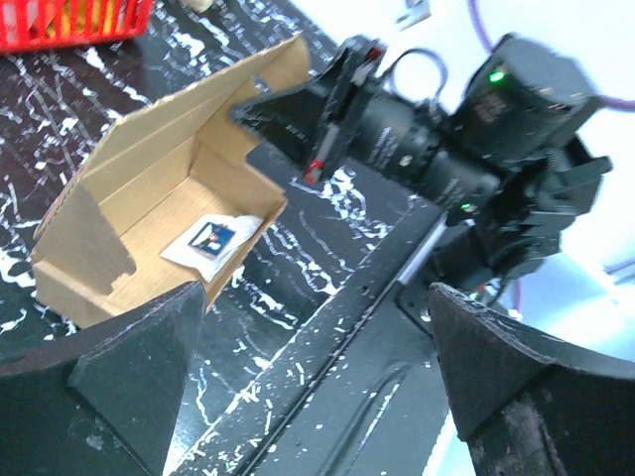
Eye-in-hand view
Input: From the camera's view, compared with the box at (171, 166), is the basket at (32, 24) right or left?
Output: left
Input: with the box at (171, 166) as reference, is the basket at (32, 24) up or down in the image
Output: up
